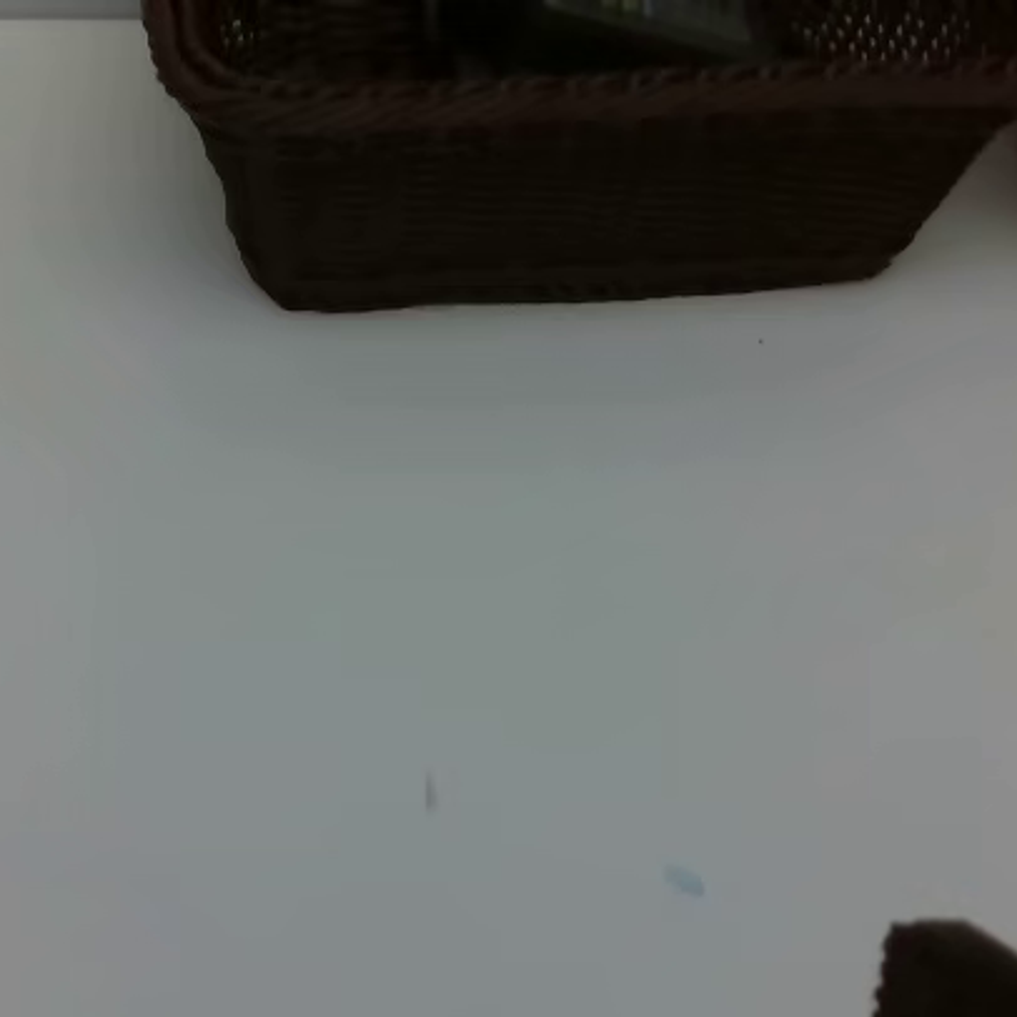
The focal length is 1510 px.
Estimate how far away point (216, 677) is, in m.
0.445
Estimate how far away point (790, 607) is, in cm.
47.4
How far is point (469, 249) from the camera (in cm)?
51.4
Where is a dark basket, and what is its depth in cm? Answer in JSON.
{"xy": [592, 179], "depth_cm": 49.1}
